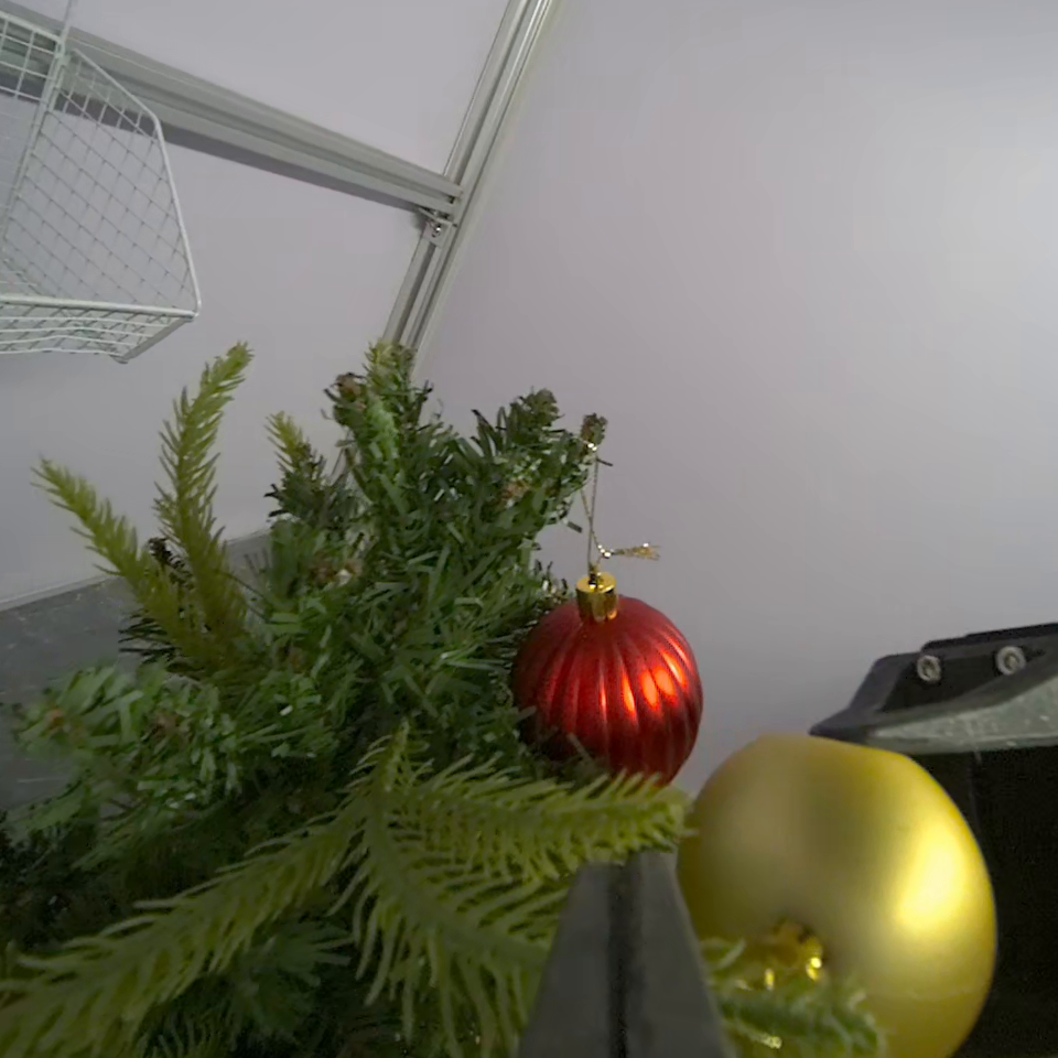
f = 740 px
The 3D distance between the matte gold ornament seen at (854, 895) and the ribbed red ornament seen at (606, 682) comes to 0.096 m.
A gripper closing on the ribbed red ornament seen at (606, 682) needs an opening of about 0.055 m.
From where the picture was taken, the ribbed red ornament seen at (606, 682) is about 0.196 m away.
